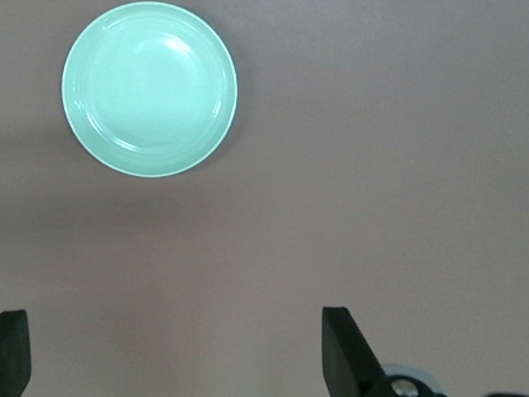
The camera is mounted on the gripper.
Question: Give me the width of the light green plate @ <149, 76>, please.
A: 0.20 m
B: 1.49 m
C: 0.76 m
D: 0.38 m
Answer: A

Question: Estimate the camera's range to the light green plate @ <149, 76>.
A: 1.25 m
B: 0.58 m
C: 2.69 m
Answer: B

